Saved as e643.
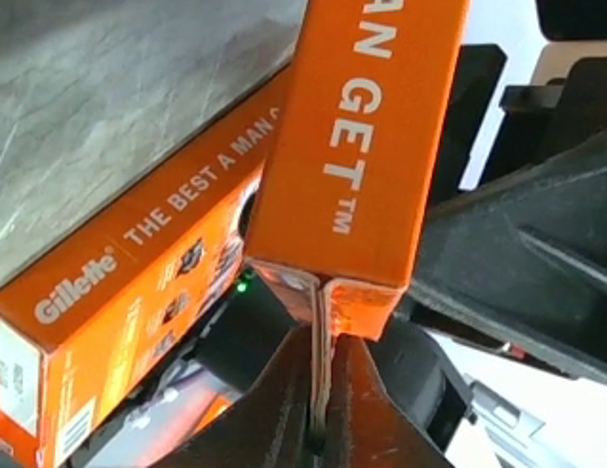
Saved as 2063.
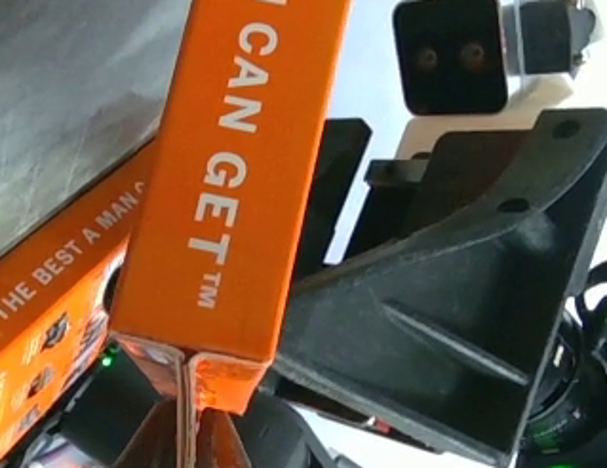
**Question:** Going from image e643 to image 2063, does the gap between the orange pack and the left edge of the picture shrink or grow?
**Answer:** shrink

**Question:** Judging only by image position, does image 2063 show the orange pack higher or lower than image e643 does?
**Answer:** lower

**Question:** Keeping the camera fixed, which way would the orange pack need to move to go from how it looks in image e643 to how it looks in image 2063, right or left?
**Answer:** left

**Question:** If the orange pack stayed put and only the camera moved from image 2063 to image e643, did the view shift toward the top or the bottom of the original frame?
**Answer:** the bottom

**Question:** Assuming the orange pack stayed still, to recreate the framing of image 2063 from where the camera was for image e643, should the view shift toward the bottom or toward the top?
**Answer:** toward the top

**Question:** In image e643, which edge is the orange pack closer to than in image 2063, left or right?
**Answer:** right

